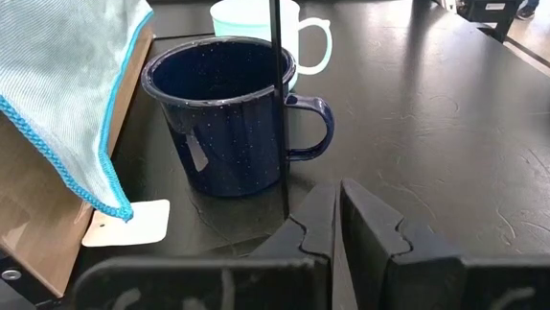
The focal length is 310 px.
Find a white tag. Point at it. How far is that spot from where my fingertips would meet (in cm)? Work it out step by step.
Where the fingertips would meet: pixel (337, 194), depth: about 11.0 cm
White tag: pixel (109, 232), depth: about 21.1 cm
Forward = object depth - fingertip depth = 21.1 - 11.0 = 10.1 cm
Right of the fingertips: about -14.7 cm
Down from the fingertips: about 4.4 cm
Distance = sqrt(forward^2 + right^2 + down^2) = sqrt(10.1^2 + (-14.7)^2 + 4.4^2) = 18.4 cm
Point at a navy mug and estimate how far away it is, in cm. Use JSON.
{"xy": [209, 78], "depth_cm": 25.8}
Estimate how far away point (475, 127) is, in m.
0.312
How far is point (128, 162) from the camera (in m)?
0.264
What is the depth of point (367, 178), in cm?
25.7
